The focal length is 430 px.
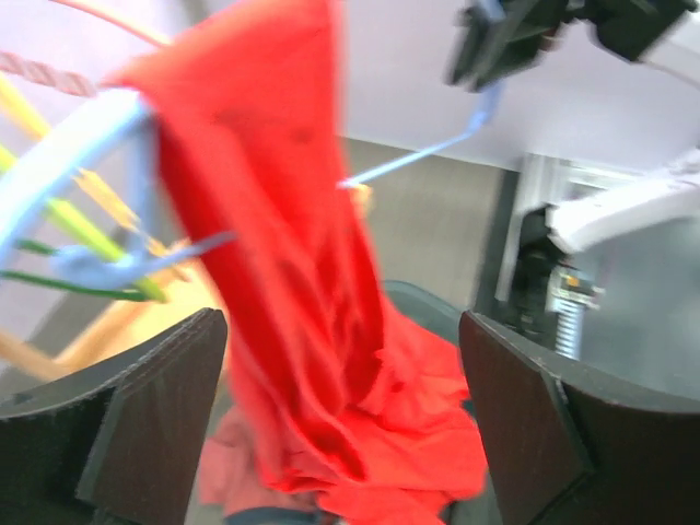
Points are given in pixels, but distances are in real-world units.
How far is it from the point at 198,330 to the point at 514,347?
85 millimetres

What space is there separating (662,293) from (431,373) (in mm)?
484

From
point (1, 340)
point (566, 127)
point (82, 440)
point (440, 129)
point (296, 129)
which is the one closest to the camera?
point (82, 440)

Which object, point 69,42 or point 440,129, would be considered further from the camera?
point 440,129

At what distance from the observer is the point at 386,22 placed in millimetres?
779

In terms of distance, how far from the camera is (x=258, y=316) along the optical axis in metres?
0.20

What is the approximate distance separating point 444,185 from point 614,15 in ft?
1.72

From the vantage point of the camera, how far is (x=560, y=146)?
85.6 centimetres

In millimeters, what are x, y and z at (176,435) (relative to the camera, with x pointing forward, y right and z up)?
(106, -43, -43)

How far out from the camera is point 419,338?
0.54 metres

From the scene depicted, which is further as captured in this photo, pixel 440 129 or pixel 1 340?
pixel 440 129

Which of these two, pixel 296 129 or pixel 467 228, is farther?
pixel 467 228

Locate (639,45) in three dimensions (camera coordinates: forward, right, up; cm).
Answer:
(35.7, 24.3, 18.5)

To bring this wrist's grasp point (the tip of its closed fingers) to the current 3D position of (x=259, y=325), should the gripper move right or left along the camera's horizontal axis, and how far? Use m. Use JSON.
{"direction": "left", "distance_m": 0.041}

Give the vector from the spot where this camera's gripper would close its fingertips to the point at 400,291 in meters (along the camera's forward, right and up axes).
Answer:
(0.502, 0.079, -0.022)

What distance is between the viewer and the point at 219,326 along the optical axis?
0.464ft

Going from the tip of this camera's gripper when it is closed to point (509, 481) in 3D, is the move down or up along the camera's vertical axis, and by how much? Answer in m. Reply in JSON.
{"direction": "down", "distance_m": 0.035}

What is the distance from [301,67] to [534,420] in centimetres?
12.8

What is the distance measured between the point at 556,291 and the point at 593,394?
713mm

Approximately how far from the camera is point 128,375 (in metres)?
0.09

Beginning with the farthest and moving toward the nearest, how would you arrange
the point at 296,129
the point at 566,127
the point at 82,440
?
1. the point at 566,127
2. the point at 296,129
3. the point at 82,440

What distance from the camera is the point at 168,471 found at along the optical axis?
10.2 cm

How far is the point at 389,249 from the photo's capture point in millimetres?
787

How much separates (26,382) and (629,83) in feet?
3.64

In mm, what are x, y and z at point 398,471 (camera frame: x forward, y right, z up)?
(459, 51, -222)

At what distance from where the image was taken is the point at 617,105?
0.75 metres

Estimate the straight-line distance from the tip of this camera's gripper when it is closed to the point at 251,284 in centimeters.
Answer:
5.5
